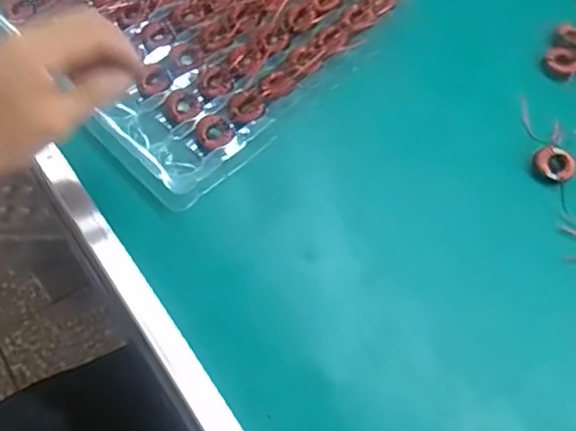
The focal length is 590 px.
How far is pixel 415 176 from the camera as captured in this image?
45.7cm

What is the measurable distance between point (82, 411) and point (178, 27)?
307 millimetres

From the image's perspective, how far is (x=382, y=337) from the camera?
0.401m

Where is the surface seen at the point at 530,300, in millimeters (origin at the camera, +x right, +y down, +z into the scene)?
(156, 52, 427)

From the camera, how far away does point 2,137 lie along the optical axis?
0.305m

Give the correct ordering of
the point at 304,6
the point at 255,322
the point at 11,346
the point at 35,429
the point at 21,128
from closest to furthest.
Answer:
1. the point at 21,128
2. the point at 255,322
3. the point at 35,429
4. the point at 304,6
5. the point at 11,346

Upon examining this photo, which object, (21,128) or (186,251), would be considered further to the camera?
(186,251)

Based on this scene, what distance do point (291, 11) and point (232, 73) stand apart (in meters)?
0.080

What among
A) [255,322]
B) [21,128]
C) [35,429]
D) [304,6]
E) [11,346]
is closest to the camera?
[21,128]

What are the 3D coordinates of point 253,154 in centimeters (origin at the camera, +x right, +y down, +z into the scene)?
(-2.6, -4.6, 43.6)

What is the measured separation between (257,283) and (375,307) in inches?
3.05

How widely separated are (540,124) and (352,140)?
148 mm

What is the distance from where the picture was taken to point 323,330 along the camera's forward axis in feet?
1.302

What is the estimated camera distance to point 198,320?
38.8 centimetres

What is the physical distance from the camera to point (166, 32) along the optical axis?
1.520ft

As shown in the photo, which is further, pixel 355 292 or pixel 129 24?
pixel 129 24

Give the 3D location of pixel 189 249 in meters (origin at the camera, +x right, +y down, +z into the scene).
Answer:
(-0.068, 0.022, 0.407)

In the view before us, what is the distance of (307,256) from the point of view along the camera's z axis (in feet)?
1.362

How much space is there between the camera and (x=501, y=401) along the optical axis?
0.400m

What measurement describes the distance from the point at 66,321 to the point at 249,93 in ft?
2.498

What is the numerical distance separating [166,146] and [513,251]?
0.252m

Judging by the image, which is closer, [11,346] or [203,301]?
[203,301]

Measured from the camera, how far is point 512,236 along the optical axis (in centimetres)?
44.5
